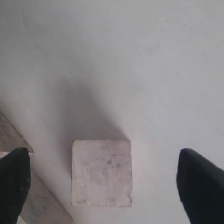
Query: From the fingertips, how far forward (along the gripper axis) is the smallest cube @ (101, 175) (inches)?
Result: 0.7
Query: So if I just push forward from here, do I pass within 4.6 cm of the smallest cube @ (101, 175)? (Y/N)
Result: Y
